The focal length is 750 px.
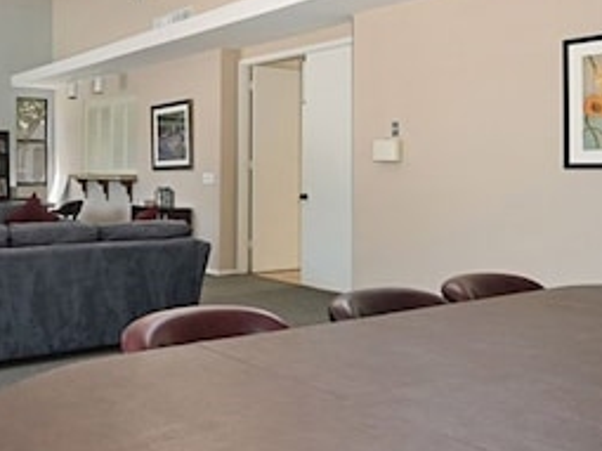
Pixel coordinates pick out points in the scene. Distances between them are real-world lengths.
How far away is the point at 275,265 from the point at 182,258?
3.49 meters

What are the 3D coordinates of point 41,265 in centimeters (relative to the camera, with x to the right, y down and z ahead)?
(-154, 24, 430)

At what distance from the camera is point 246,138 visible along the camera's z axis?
8046 millimetres

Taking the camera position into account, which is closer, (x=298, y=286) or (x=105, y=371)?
(x=105, y=371)

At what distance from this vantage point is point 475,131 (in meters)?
5.57

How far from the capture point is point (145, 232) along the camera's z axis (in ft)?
16.2

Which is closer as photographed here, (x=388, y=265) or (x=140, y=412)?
(x=140, y=412)

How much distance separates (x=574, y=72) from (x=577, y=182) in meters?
0.69

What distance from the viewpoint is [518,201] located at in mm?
5362

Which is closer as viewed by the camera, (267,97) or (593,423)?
(593,423)

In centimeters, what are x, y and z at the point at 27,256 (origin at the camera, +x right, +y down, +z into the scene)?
(-161, 19, 424)

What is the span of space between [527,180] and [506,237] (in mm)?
416

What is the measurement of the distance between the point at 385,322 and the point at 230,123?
5.97 metres

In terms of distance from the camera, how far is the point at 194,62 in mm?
8234

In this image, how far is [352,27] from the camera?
6.49 m

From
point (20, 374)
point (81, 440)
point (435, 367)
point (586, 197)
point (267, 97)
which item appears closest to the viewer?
point (81, 440)

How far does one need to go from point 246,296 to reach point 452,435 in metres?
5.58

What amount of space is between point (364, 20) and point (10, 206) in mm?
4135

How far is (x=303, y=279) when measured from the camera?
7.55m

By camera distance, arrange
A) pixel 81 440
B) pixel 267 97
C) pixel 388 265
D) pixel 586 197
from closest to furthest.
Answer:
pixel 81 440 < pixel 586 197 < pixel 388 265 < pixel 267 97

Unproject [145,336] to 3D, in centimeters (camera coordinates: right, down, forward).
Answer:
(-42, 30, 200)

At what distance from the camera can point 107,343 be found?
470 cm

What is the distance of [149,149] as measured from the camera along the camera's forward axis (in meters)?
9.06
